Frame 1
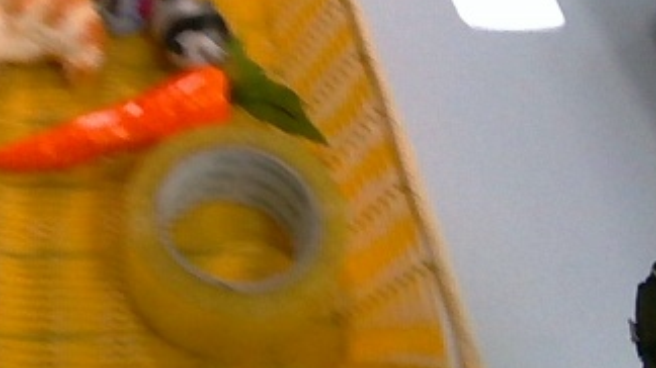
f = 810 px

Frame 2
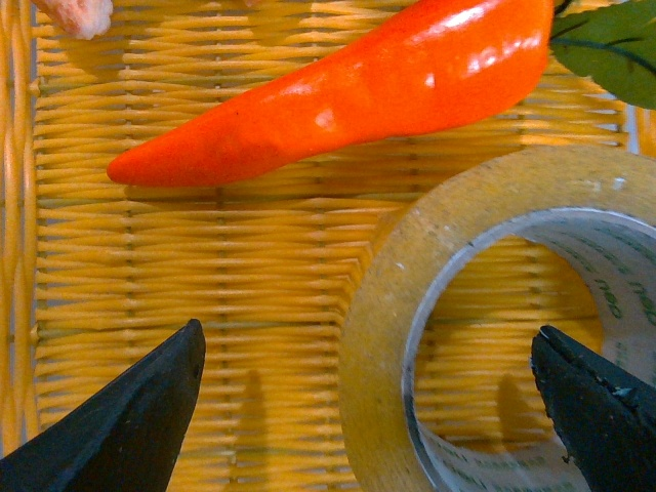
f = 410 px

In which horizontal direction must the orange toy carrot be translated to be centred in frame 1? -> right
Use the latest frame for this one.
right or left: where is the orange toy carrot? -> right
